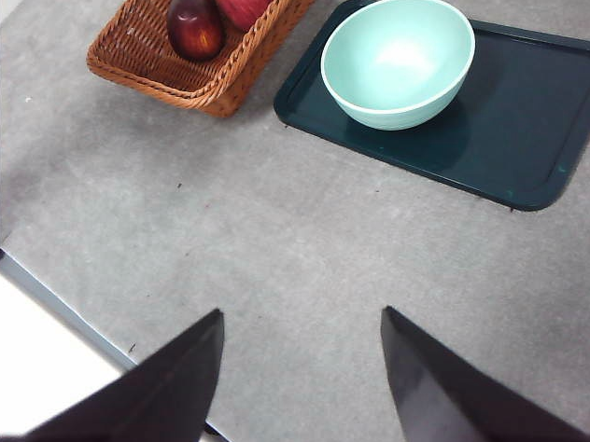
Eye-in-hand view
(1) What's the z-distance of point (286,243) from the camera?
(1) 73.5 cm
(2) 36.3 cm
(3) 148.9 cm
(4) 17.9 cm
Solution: 2
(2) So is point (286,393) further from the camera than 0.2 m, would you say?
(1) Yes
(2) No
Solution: 1
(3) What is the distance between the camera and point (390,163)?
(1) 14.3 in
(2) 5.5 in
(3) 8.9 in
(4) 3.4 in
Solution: 1
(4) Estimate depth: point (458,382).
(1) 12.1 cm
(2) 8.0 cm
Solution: 2
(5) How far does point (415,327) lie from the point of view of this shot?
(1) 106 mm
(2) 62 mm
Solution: 1
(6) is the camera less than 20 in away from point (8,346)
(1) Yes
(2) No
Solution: 1
